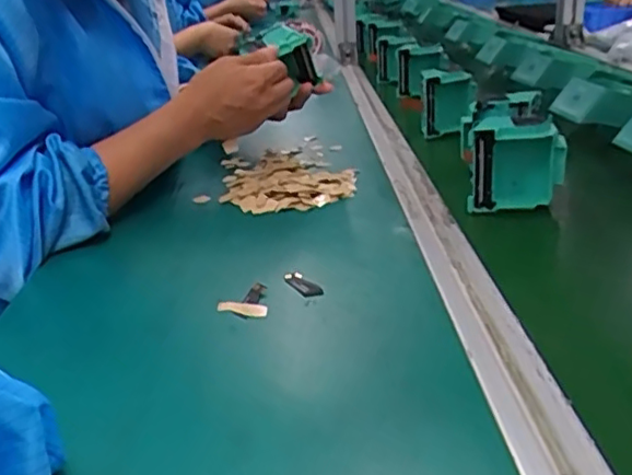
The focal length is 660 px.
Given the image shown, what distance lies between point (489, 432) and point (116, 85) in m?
0.488

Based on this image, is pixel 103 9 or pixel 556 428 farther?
pixel 103 9

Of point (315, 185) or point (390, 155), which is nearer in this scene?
point (315, 185)

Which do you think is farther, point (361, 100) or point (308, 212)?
point (361, 100)

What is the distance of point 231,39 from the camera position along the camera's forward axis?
1.423 m

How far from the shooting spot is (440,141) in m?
0.763

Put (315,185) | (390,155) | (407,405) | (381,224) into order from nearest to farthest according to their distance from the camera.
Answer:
(407,405), (381,224), (315,185), (390,155)

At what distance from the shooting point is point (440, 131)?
757 millimetres

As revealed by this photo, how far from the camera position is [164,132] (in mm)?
637

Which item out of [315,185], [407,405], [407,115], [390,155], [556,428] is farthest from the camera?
[407,115]

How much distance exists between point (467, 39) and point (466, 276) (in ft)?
3.283

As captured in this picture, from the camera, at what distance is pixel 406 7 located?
192.2cm

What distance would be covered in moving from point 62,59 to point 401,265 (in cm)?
35.5

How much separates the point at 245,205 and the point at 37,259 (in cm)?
18.4

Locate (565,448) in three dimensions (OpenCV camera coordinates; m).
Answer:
(0.112, 0.094, 0.294)

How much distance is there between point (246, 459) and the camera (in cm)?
45.7

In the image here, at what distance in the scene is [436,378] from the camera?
35.4cm

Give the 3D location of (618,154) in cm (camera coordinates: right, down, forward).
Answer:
(30.2, -8.2, 65.7)

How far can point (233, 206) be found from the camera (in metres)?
0.615

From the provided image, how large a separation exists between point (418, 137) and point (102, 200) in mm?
393

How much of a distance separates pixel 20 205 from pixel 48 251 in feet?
0.149

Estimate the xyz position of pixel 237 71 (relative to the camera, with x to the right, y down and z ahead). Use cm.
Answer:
(-7.7, -16.2, 64.6)

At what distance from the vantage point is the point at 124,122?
2.113 feet
